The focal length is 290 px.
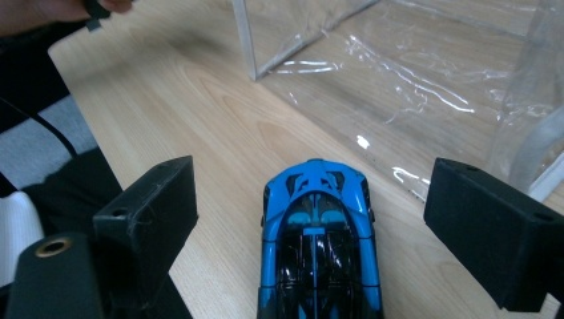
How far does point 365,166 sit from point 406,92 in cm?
8.5

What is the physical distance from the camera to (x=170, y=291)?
186 mm

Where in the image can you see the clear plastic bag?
[427, 80]

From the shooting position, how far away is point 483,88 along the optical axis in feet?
0.759

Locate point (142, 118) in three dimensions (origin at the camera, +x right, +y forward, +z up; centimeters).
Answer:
(-14.4, 30.0, 4.3)

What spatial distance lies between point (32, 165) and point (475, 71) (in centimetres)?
164.4

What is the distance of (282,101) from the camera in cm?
27.1

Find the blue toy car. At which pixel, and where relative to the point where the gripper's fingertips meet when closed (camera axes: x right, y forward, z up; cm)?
(317, 245), offset (1.0, 3.8, -3.6)

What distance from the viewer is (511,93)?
223mm

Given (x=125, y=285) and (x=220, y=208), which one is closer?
(x=125, y=285)

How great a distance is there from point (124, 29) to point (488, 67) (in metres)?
0.482

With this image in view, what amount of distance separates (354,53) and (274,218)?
201 mm

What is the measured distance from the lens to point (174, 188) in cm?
8.1

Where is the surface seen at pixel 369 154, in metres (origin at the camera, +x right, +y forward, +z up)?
(0.066, 0.217, 0.004)

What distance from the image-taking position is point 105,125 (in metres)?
0.308

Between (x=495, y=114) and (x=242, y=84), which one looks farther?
(x=242, y=84)

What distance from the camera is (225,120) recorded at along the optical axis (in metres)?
0.273

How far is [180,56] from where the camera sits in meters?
0.361

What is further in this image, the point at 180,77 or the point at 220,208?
the point at 180,77
